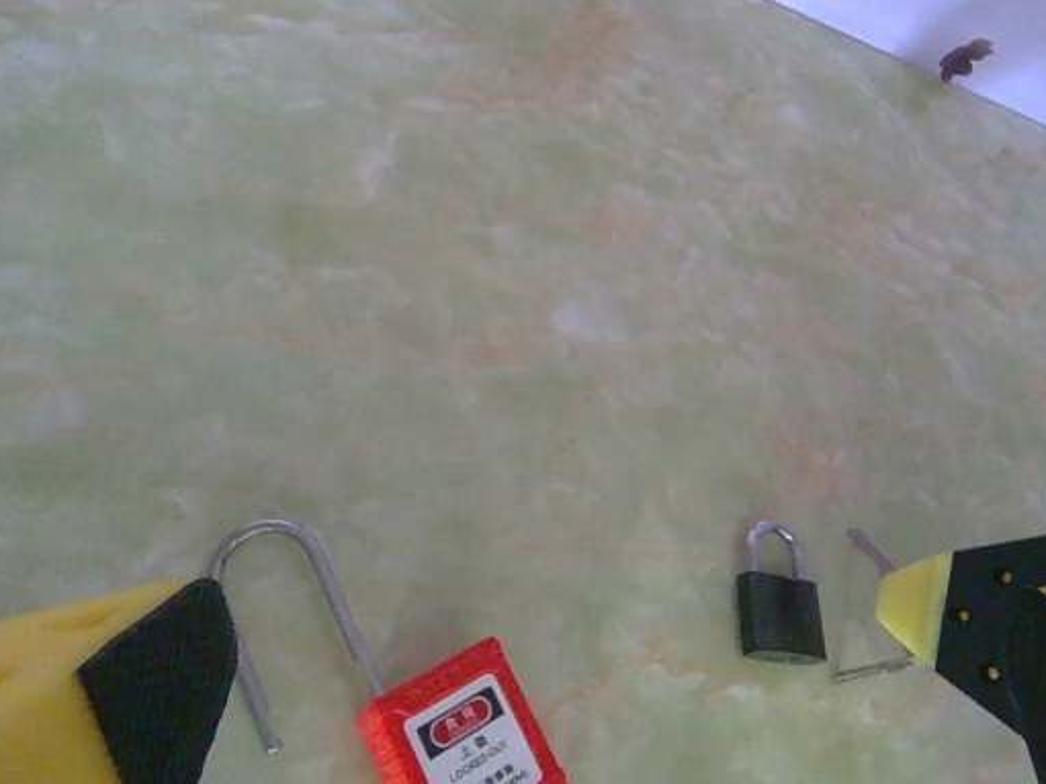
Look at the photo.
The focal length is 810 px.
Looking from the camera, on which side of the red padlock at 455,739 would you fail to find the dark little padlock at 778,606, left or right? Left
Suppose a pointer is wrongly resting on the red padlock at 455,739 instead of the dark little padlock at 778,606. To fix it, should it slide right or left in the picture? Right
